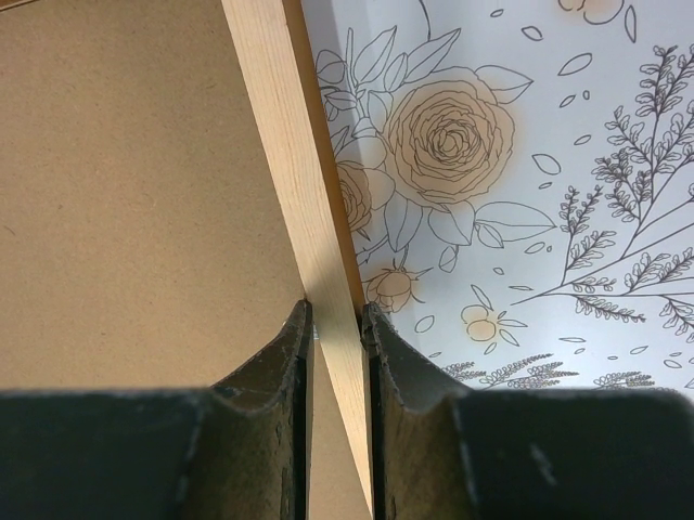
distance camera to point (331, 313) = 146 mm
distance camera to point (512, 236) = 142 mm
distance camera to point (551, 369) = 165 mm
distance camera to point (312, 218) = 132 mm
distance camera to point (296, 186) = 129 mm
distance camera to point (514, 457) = 34 mm
